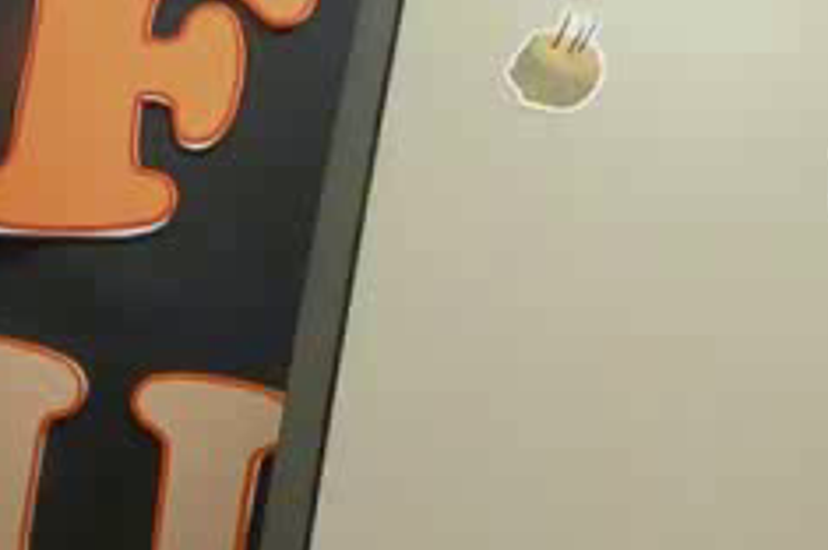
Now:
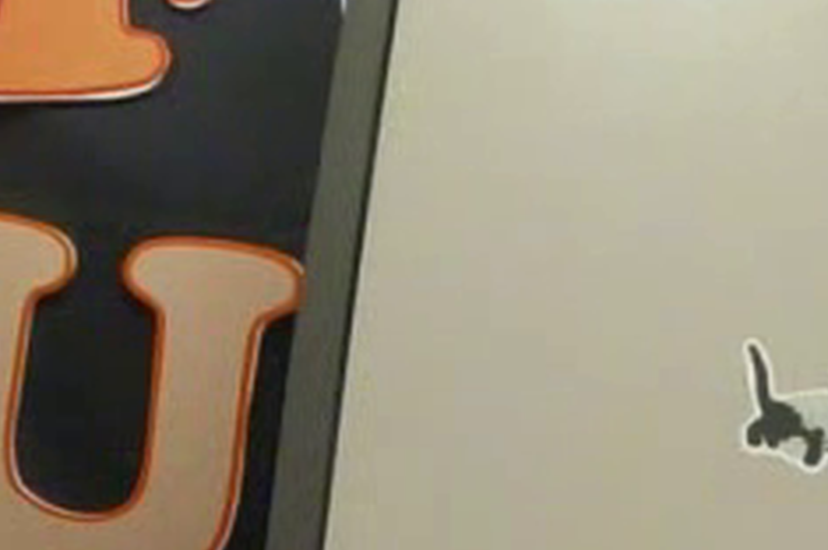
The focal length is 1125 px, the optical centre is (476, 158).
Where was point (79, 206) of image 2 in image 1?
[89, 337]
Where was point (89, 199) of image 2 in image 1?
[99, 331]
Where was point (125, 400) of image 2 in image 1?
[131, 517]
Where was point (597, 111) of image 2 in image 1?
[538, 350]
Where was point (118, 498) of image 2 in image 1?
out of view
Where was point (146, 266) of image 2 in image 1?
[152, 397]
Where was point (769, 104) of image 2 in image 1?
[698, 342]
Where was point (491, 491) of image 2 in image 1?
out of view
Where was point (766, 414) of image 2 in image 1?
out of view
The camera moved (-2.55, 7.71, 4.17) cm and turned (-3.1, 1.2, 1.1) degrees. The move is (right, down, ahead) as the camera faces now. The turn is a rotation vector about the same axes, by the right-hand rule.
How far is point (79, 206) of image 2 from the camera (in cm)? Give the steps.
In image 1: (89, 337)
Lens distortion: too large to triangulate
Depth ≈ 80.5 cm
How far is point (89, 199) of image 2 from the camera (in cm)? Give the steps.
In image 1: (99, 331)
Lens distortion: too large to triangulate
Depth ≈ 80.6 cm
